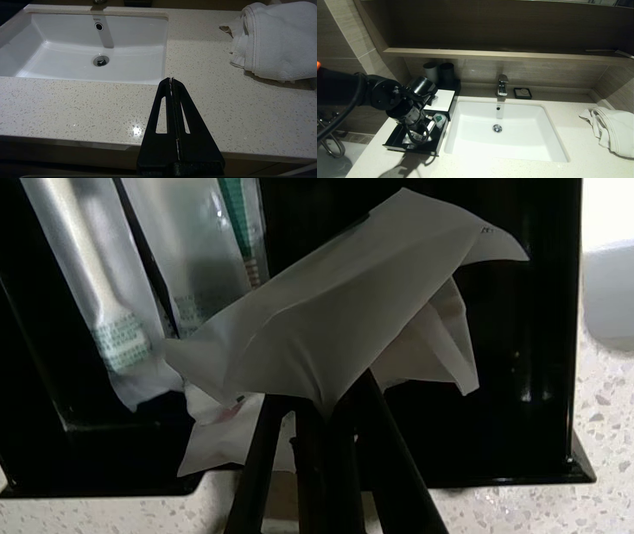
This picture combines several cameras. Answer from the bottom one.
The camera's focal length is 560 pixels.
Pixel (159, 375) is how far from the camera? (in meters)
around 0.202m

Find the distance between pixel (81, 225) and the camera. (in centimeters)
around 18.3cm

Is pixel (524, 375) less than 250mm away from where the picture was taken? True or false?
true

